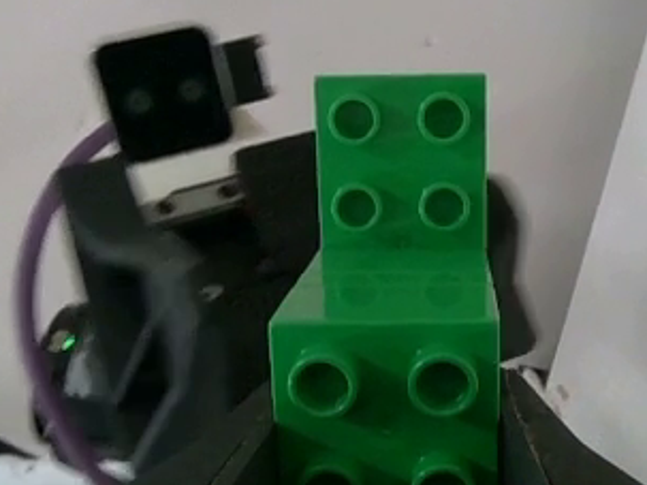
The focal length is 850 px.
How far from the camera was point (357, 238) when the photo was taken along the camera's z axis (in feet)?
0.511

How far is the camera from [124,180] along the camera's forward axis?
25.8 cm

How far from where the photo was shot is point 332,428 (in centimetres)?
12.0

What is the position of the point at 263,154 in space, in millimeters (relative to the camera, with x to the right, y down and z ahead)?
(-19, -28, 283)

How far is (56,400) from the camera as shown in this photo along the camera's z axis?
322 millimetres

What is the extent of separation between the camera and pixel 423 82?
153mm

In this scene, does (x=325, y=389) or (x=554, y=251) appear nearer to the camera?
(x=325, y=389)

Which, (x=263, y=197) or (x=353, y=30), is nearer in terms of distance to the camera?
(x=263, y=197)

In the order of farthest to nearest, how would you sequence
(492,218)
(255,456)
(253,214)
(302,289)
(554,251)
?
(554,251)
(253,214)
(492,218)
(302,289)
(255,456)

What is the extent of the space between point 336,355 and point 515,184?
68.7cm

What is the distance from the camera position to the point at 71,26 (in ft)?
2.413

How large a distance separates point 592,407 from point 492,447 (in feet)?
1.764

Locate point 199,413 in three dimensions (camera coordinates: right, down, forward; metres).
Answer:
(-0.030, 0.042, 0.212)

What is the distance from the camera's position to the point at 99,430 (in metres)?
0.320

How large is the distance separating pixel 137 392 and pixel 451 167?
12.1cm

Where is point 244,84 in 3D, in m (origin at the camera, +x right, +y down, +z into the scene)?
(-0.027, -0.056, 0.310)

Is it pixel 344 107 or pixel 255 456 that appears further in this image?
pixel 344 107

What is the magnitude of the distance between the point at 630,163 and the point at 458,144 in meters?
0.534

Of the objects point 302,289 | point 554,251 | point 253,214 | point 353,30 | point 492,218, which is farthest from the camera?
point 554,251

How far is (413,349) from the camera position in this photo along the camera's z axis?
117mm

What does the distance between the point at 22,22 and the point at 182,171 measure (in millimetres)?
497

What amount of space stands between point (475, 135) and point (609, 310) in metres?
0.512

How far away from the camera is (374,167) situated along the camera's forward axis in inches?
6.08
